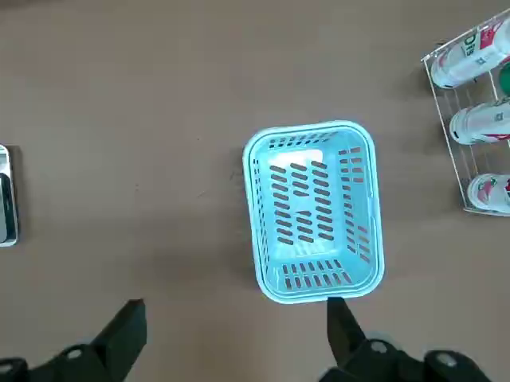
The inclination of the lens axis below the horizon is 87°.
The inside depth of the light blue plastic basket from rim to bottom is 0.153 m.
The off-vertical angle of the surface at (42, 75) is 90°.
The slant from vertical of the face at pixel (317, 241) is 88°.
